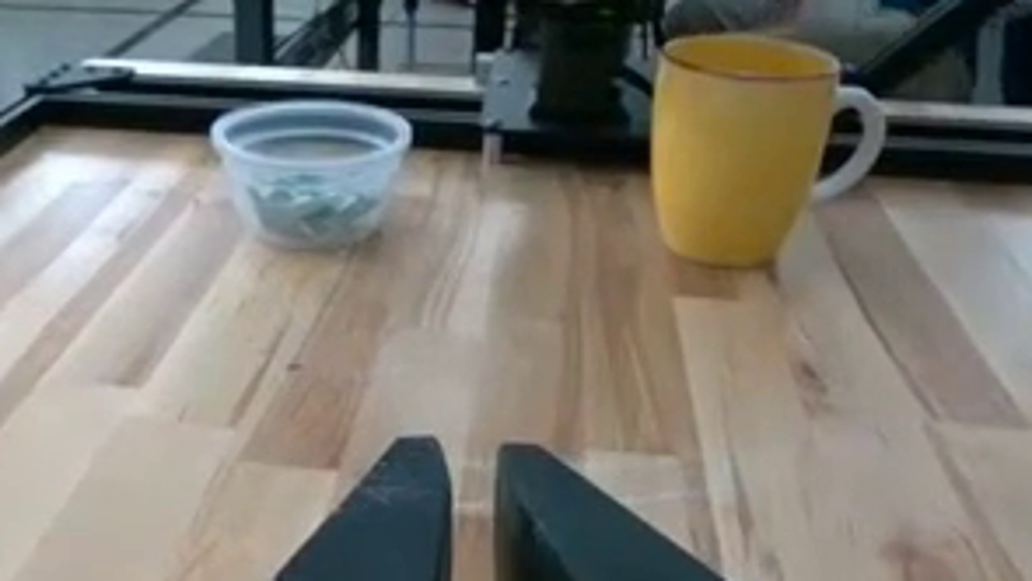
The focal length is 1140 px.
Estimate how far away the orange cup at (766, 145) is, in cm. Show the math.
Physical size ≈ 11.8 cm
Opposite edges: (766, 36), (766, 264)
Size in the image = 264 − 36 = 228 px
Distance = focal length × physical size / size in the image = 1140 × 11.8 / 228 = 59.0 cm
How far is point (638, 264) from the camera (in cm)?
58.2
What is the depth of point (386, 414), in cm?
44.7
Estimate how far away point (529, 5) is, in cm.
71.4
